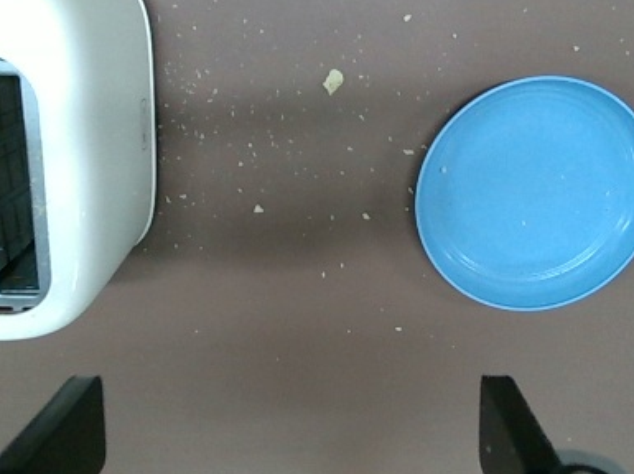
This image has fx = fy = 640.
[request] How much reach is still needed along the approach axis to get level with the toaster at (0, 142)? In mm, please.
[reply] 212
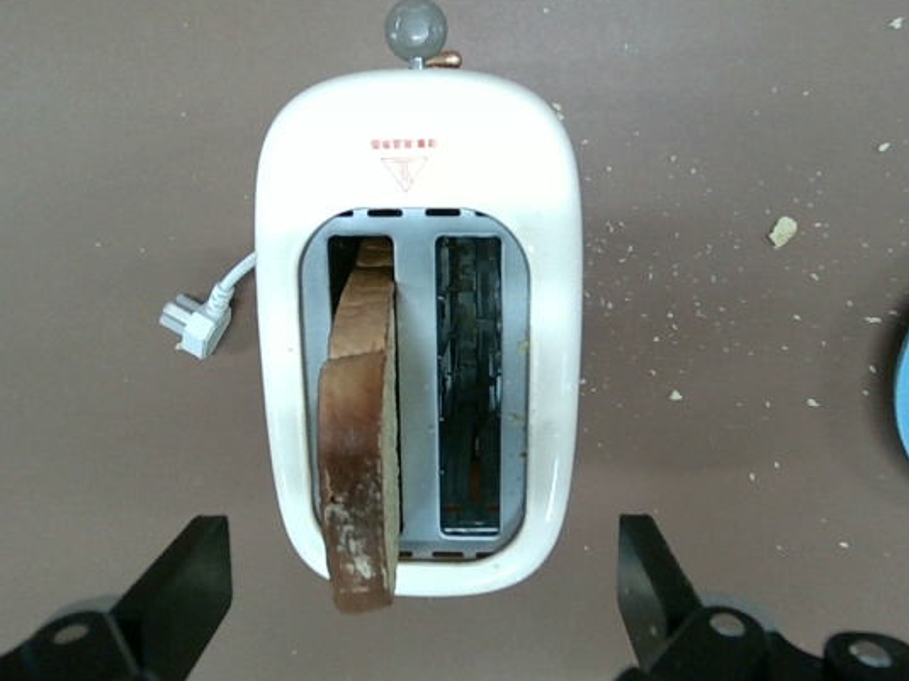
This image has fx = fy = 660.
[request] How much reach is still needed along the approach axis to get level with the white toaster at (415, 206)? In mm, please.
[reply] 90
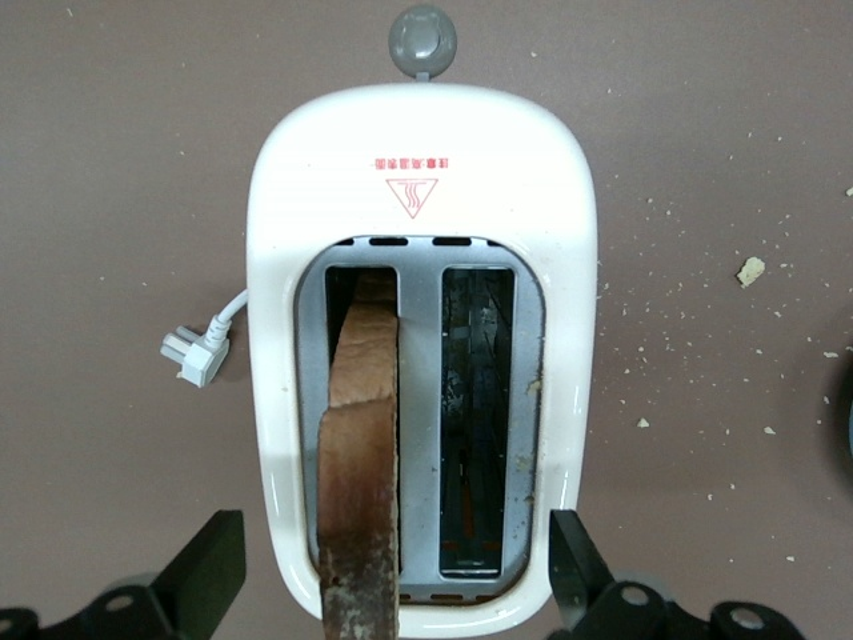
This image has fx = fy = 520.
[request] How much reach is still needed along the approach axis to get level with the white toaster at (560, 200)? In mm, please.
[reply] 18
